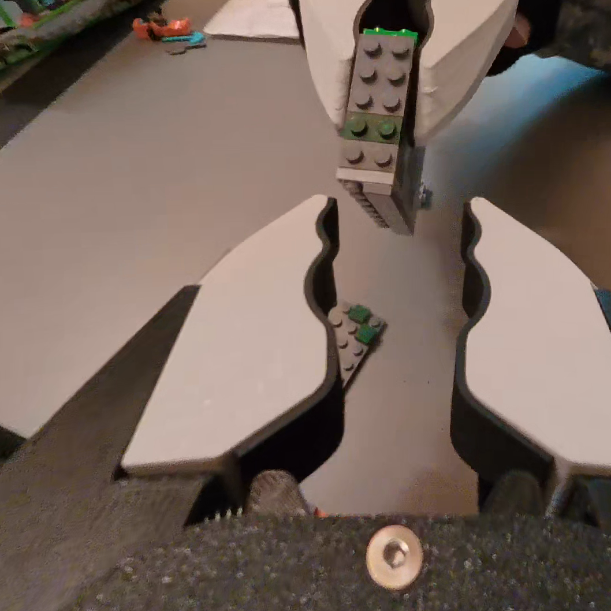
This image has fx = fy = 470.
[request] What's the depth to the bench at [29, 222]? Tell me briefly.
[reply] Approximately 30.5 cm.
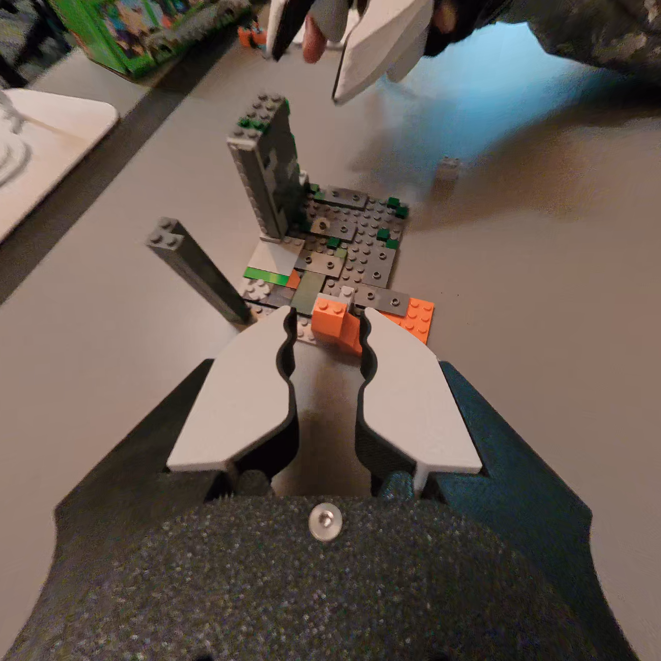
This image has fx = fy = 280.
[request] What's the depth to the loose small grey brick at [447, 171]? Tell me briefly.
[reply] Approximately 22.0 cm.
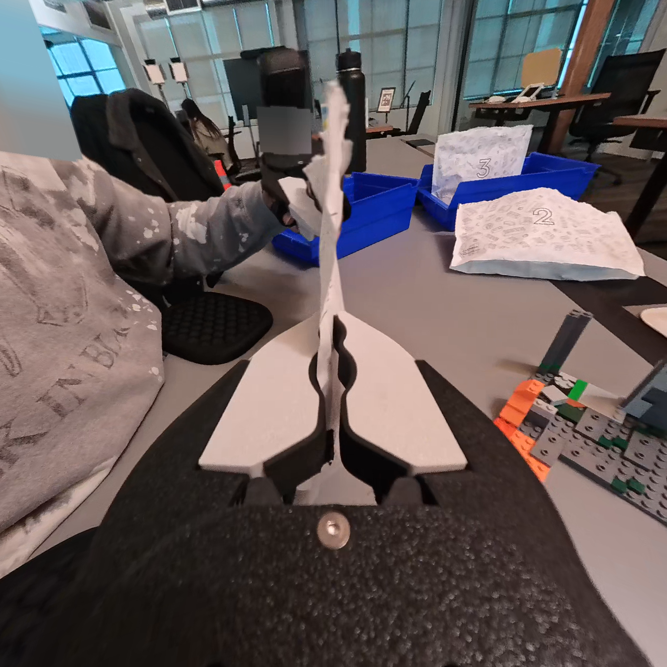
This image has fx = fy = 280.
[request] What's the depth to the paper bag at [480, 158]? Tell me briefly.
[reply] Approximately 65.4 cm.
